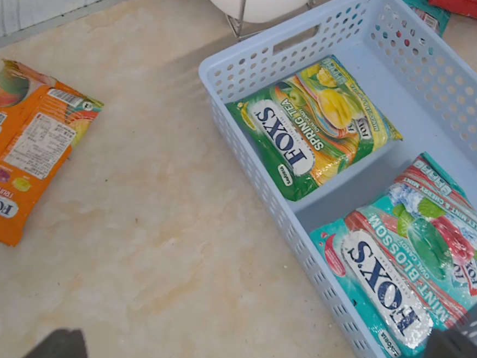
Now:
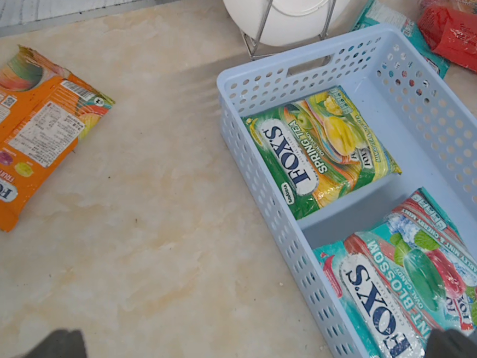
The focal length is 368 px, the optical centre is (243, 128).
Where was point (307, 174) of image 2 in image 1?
[303, 153]
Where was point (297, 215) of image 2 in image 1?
[296, 197]
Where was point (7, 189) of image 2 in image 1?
[8, 205]
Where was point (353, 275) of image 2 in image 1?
[355, 252]
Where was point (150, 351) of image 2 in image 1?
[162, 345]
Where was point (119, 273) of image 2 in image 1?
[125, 274]
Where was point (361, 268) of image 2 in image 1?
[363, 244]
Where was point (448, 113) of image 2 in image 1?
[448, 71]
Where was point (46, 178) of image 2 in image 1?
[44, 189]
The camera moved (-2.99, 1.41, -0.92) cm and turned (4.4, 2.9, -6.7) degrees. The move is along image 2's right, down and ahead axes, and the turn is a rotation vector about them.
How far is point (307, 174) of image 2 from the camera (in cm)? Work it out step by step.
Match in image 1: (303, 153)
Lens distortion: small
Corrected for the turn = (303, 153) rotated by (-4.4, -2.9, 6.7) degrees = (280, 187)
Disparity in x = 280 - 307 = -27 px
Pixels from centre = 280 - 243 = 37 px
Depth = (focal length × move right - pixels from centre × move ahead) / disparity = (368 × (-2.99) - 37 × (-0.92)) / (-27) = (-1100.32 - (-34.04)) / (-27) = -1066.28 / (-27) = 39.5 cm
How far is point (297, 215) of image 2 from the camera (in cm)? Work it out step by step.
Match in image 1: (296, 197)
Lens distortion: small, but non-square pixels can throw off triangulation
Estimated depth ≈ 38.6 cm
